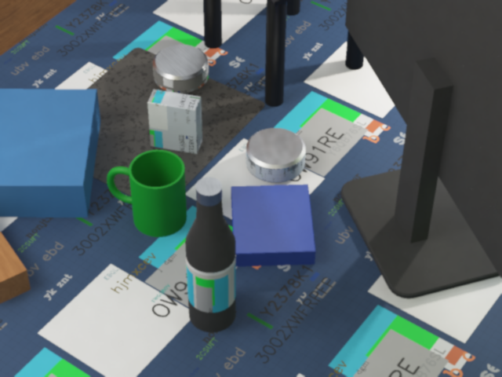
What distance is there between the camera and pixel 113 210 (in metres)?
1.616

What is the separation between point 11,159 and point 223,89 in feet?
1.203

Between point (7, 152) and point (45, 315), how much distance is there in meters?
0.251

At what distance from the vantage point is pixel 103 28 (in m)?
1.902

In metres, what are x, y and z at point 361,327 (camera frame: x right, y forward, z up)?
(0.140, 1.475, -0.176)

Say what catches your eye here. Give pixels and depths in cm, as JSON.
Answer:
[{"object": "box", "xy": [272, 225], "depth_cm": 156.0}, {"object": "monitor", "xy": [434, 143], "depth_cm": 143.7}]

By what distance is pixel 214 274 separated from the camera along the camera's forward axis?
4.556ft

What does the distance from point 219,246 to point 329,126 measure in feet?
1.425

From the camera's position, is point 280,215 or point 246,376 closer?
point 246,376

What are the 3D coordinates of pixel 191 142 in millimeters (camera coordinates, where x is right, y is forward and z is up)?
(-85, 1680, 66)

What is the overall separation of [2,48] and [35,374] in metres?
1.980

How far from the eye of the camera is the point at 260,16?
6.320ft

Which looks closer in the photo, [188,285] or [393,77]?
[188,285]

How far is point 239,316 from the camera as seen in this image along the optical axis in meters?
1.486

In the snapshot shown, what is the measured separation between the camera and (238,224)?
156.2 centimetres

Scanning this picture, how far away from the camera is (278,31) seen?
166.8 cm

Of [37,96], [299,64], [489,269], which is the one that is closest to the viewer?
[489,269]

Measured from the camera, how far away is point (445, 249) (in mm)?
1555
